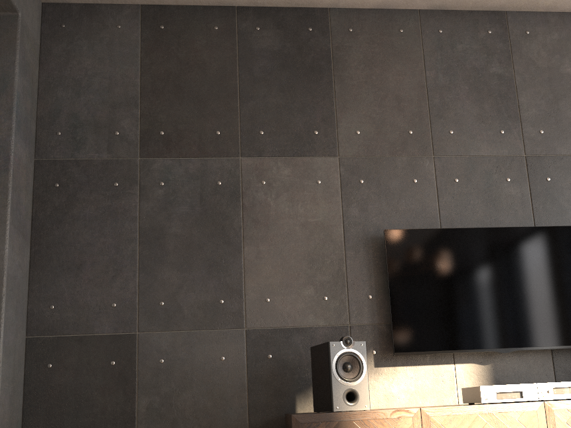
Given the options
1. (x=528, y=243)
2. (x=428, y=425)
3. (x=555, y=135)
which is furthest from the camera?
(x=555, y=135)

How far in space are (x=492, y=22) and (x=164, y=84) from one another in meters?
2.14

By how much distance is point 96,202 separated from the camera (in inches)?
134

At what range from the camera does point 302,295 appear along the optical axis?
129 inches

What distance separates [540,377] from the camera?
3.21 metres

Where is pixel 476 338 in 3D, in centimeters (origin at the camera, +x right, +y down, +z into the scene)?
(106, 69, 318)

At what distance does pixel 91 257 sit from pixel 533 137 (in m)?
2.75

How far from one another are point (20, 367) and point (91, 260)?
0.67 meters

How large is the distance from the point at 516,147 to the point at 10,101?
292 centimetres

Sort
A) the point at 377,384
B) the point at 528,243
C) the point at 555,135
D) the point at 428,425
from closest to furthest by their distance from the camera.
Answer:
1. the point at 428,425
2. the point at 377,384
3. the point at 528,243
4. the point at 555,135

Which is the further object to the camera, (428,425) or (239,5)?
(239,5)

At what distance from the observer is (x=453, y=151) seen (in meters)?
3.63

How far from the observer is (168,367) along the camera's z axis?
312 cm

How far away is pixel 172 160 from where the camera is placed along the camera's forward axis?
3.50m

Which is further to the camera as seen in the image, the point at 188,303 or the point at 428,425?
the point at 188,303

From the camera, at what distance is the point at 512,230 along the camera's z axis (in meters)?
3.40

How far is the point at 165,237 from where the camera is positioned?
335 cm

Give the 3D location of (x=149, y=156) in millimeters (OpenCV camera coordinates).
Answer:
(-791, -326, 3499)

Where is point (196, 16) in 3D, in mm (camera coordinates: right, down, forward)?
(-548, -1210, 3814)

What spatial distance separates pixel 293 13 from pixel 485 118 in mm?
1372

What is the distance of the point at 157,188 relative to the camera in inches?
135

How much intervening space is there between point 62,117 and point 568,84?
3137 millimetres
